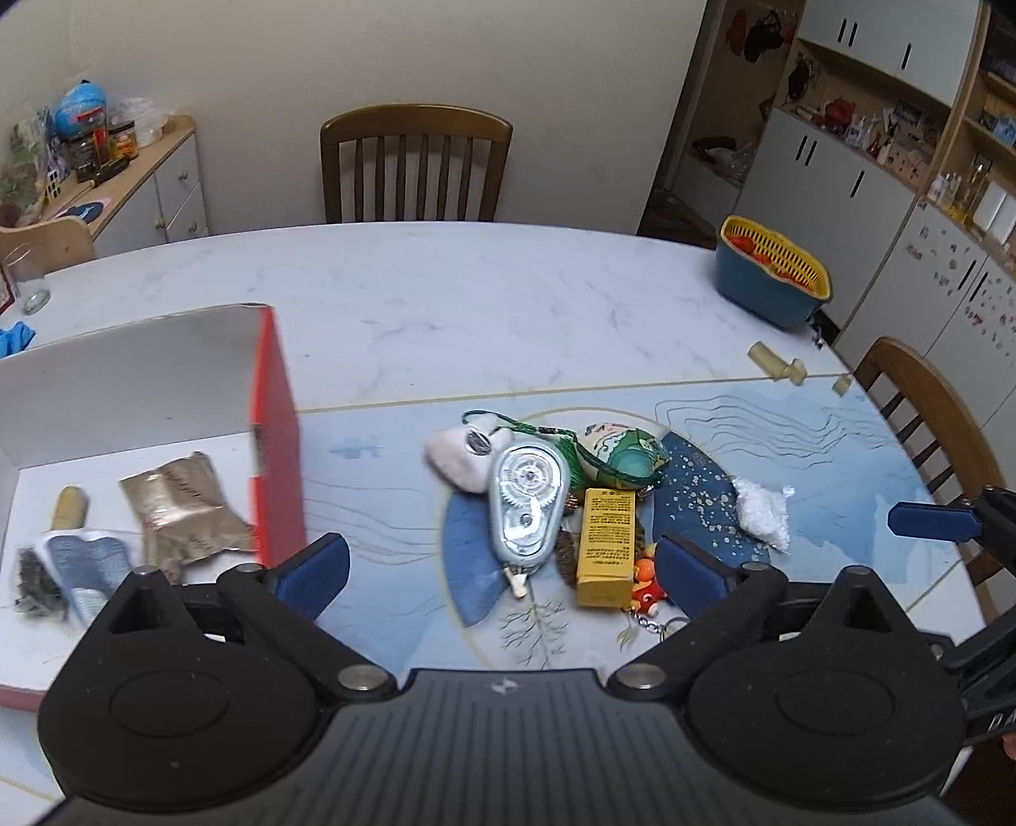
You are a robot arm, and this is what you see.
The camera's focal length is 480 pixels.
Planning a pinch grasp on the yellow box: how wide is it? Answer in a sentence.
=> It's about 0.032 m across.
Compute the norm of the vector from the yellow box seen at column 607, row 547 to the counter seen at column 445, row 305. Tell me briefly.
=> Straight line: 0.288 m.
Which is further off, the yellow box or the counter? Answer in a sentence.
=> The farther one is the counter.
